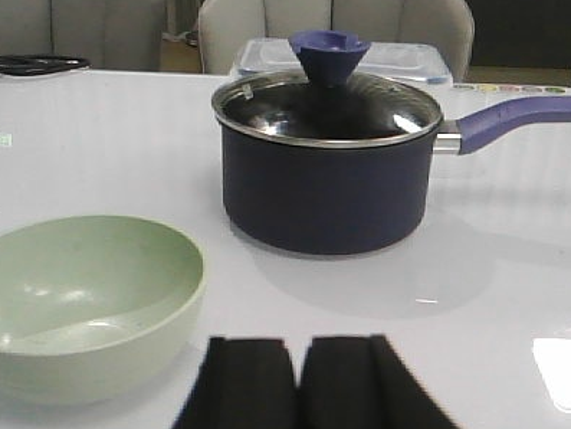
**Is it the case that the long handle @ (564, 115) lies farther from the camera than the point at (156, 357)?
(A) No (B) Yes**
B

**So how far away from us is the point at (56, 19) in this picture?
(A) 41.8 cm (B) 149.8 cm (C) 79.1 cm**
B

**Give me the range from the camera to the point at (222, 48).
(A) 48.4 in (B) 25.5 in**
A

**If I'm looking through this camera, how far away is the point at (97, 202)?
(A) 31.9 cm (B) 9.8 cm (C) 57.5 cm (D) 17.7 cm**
C

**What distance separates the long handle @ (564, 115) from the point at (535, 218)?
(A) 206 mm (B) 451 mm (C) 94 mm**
C

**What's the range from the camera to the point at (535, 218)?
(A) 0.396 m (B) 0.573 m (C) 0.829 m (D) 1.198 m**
B

